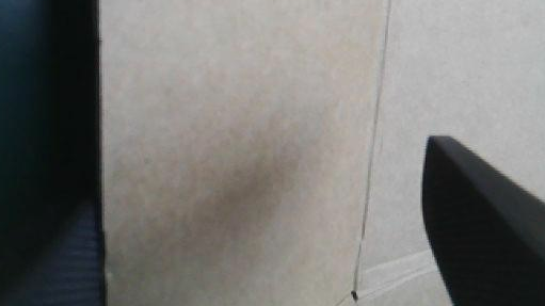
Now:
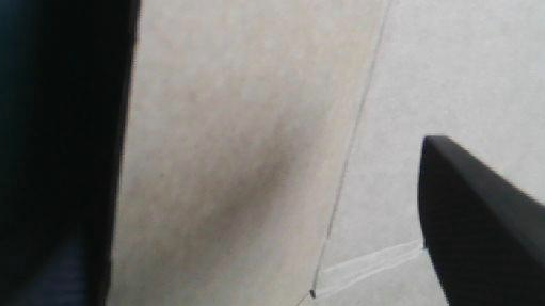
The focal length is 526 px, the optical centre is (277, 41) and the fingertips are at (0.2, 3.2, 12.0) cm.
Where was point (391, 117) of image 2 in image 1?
[413, 116]
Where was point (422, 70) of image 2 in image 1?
[439, 67]
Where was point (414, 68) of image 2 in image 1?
[429, 65]
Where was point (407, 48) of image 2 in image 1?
[418, 46]
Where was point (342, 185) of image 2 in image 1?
[370, 185]
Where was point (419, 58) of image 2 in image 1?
[433, 54]
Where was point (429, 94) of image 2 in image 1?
[450, 90]
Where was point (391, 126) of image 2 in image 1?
[414, 124]
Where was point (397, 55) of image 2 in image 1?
[407, 54]
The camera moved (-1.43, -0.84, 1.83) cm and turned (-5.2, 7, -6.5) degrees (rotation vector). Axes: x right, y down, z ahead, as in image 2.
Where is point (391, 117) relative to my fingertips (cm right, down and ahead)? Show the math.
Same point in image 1: (413, 116)
Lens distortion: small
Corrected for the turn = (413, 116) rotated by (5.2, -7, 6.5) degrees = (339, 78)
Parallax in x = 339 - 391 = -52 px
Pixels from centre = 339 - 277 = 62 px
Depth = (focal length * move right - pixels from centre * move ahead) / parallax = (526 * (-1.43) - 62 * 1.83) / (-52) = (-752.18 - 113.46) / (-52) = -865.64 / (-52) = 16.6 cm
Right of the camera = (x - centre x) * depth / focal length = (391 - 277) * 16.6 / 526 = 3.6 cm
Down from the camera = (y - centre y) * depth / focal length = (117 - 41) * 16.6 / 526 = 2.4 cm
From the fingertips = (right, down, depth) - fingertips = (3.6, 2.4, 16.6) - (0.2, 3.2, 12.0) = (3.4, -0.8, 4.6) cm
Between the fingers? no
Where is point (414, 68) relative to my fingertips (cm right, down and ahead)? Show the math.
Same point in image 1: (429, 65)
Lens distortion: small
Corrected for the turn = (429, 65) rotated by (5.2, -7, 6.5) degrees = (360, 30)
Parallax in x = 360 - 414 = -54 px
Pixels from centre = 360 - 277 = 83 px
Depth = (focal length * move right - pixels from centre * move ahead) / parallax = (526 * (-1.43) - 83 * 1.83) / (-54) = (-752.18 - 151.89) / (-54) = -904.07 / (-54) = 16.7 cm
Right of the camera = (x - centre x) * depth / focal length = (414 - 277) * 16.7 / 526 = 4.3 cm
Down from the camera = (y - centre y) * depth / focal length = (68 - 41) * 16.7 / 526 = 0.9 cm
From the fingertips = (right, down, depth) - fingertips = (4.3, 0.9, 16.7) - (0.2, 3.2, 12.0) = (4.1, -2.3, 4.7) cm
Between the fingers? no
